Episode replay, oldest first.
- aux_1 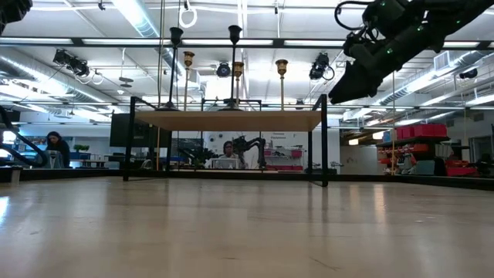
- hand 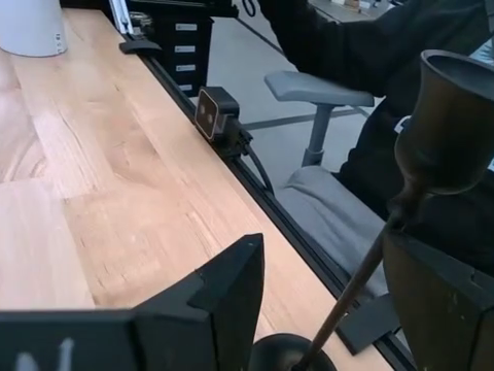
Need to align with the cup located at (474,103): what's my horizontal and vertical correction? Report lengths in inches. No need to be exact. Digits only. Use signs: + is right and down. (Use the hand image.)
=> +1, -2
